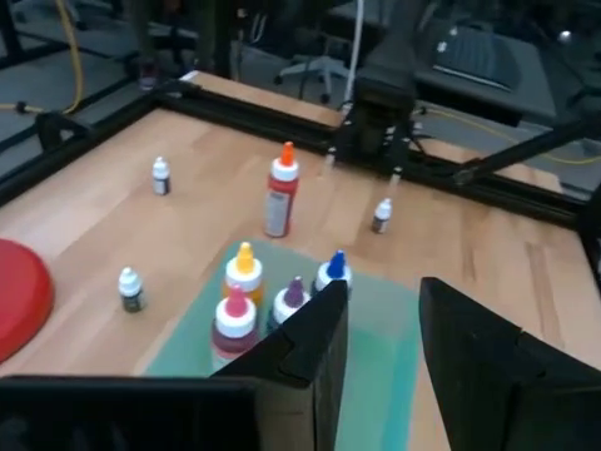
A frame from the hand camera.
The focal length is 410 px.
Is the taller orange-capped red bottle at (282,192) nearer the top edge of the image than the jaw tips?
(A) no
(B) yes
(B)
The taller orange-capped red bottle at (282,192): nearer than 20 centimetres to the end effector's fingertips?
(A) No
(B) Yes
(A)
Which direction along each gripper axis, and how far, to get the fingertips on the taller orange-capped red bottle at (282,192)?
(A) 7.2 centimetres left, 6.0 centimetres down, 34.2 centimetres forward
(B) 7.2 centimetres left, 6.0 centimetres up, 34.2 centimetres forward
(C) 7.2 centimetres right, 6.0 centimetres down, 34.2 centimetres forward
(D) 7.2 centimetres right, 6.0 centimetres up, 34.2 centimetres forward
(A)
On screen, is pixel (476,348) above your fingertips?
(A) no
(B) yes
(A)
